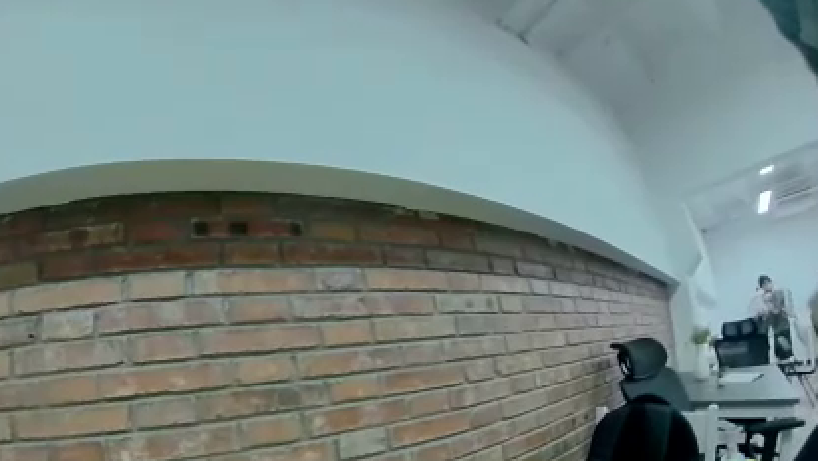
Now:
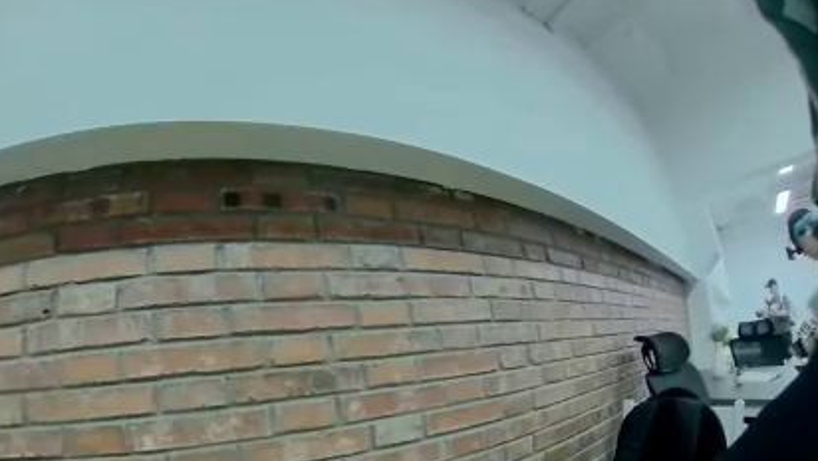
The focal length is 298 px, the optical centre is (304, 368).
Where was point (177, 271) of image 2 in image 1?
[150, 297]
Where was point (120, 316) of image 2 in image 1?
[98, 341]
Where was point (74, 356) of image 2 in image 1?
[57, 378]
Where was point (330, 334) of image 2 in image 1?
[294, 354]
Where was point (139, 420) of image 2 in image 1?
[117, 436]
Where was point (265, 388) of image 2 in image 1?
[232, 406]
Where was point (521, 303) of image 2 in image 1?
[487, 316]
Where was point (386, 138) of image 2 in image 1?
[344, 166]
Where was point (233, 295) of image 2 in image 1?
[201, 319]
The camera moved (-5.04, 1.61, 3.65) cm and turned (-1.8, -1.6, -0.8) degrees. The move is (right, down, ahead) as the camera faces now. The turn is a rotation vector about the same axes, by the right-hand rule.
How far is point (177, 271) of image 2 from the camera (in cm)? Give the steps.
Same point in image 1: (150, 297)
Lens distortion: too large to triangulate
Depth: about 47.6 cm
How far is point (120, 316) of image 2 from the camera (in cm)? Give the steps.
Same point in image 1: (98, 341)
Lens distortion: too large to triangulate
Depth: about 44.9 cm
